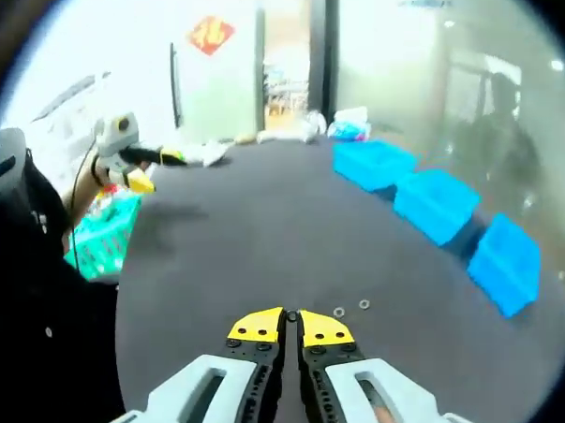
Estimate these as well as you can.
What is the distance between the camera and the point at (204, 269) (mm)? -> approx. 206 mm
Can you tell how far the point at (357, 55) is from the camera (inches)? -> approx. 20.7 in
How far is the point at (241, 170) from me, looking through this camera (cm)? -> approx. 41.9 cm
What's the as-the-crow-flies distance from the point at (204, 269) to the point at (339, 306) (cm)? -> approx. 14.9 cm
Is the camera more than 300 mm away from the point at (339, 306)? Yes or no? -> no
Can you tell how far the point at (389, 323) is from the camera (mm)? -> approx. 142 mm
